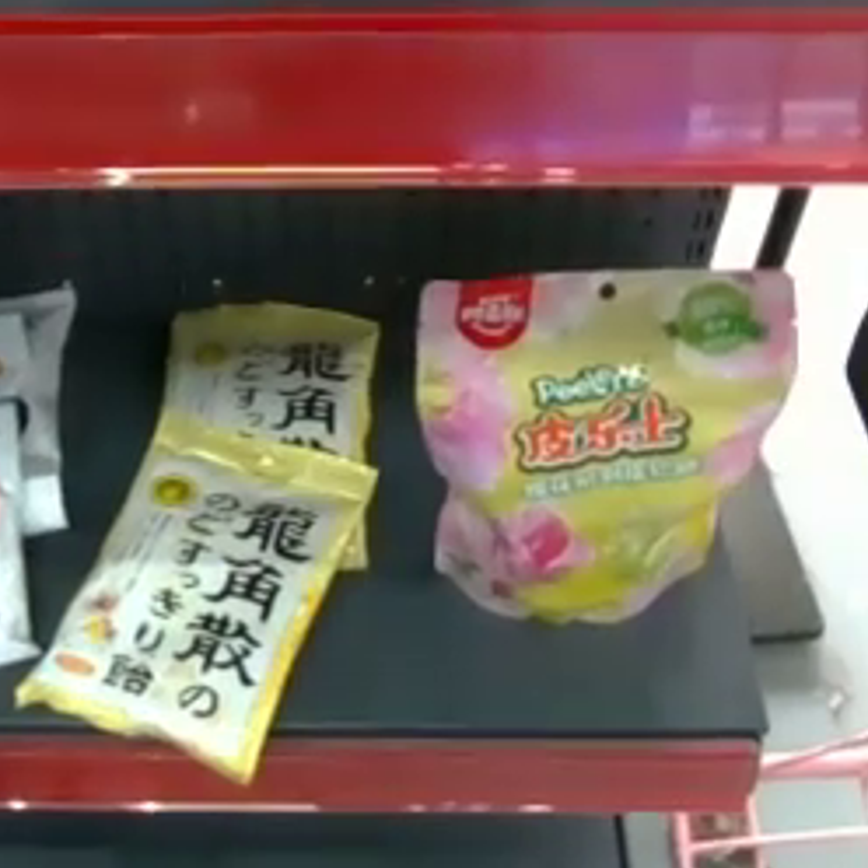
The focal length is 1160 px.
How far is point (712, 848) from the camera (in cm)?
92.0
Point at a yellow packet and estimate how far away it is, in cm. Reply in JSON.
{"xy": [201, 572], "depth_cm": 61.6}
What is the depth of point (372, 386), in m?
0.72
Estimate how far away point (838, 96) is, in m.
0.27
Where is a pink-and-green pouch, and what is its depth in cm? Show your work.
Location: (607, 432)
Endpoints: (425, 444), (761, 444)
Size in the image = 761 - 425 = 336 px
Real size: about 15.8 cm
Depth = focal length * real size / size in the image = 1160 * 15.8 / 336 = 54.5 cm
